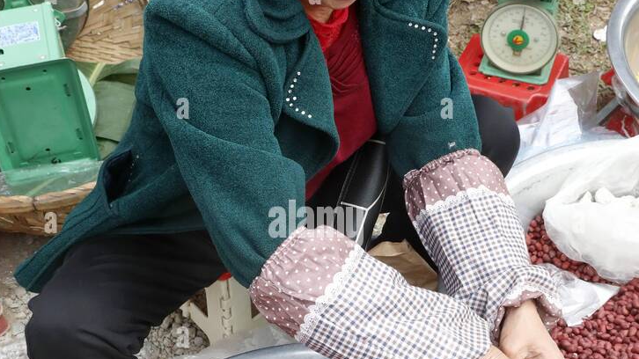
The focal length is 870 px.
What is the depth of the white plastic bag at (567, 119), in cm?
270.7
